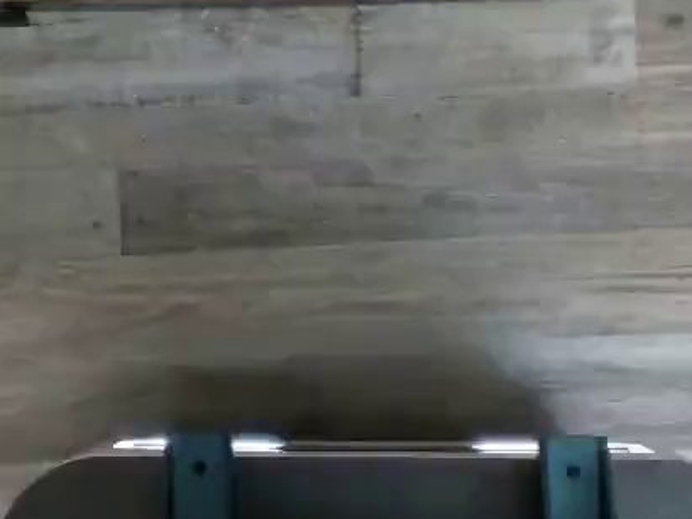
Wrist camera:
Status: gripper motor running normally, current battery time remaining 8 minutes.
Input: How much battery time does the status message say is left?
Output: The status message says 8 minutes of battery time remain.
Input: Please give distance of the surface at (364, 39) from the floor at (296, 217). Use millimeters.
Output: ~183 mm.
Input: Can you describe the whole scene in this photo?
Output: The camera looks at a surface of greyish-brown wood-look planks with visible seams and grain. At the bottom edge is a dark rounded piece with two blue-green fingers and bright strips of light along its edge. A soft shadow falls on the planks just above it, and no loose objects stand out in the open area.
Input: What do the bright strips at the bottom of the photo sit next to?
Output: They are next to the two blue-green fingers, along the edge of the dark rounded piece.
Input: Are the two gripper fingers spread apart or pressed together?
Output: They are spread apart, with a wide gap between them.
Input: the depth at the floor at (296, 217) (millimeters)?
Output: ~988 mm.
Input: What is the distance between the surface at (637, 347) and the surface at (462, 119), measured point to point (millimeters)?
Output: ~275 mm.
